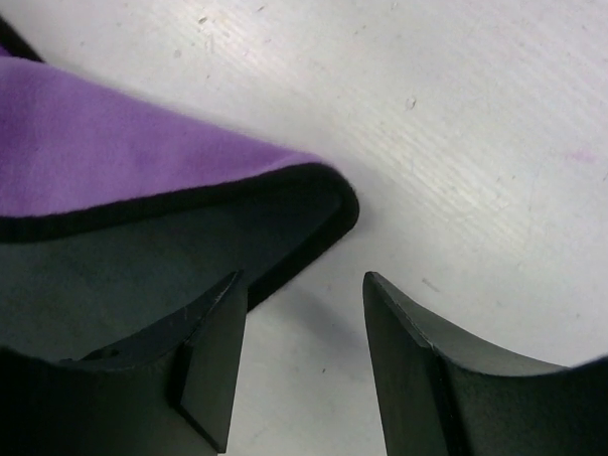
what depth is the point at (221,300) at Approximately 111 mm.
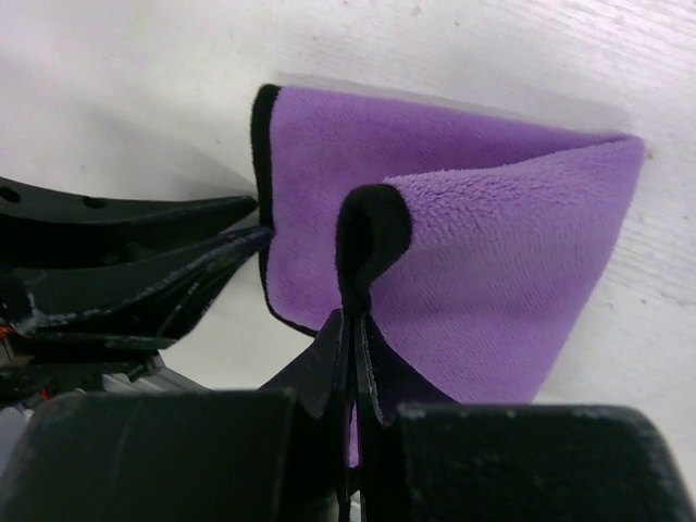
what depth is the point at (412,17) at Approximately 178 mm.
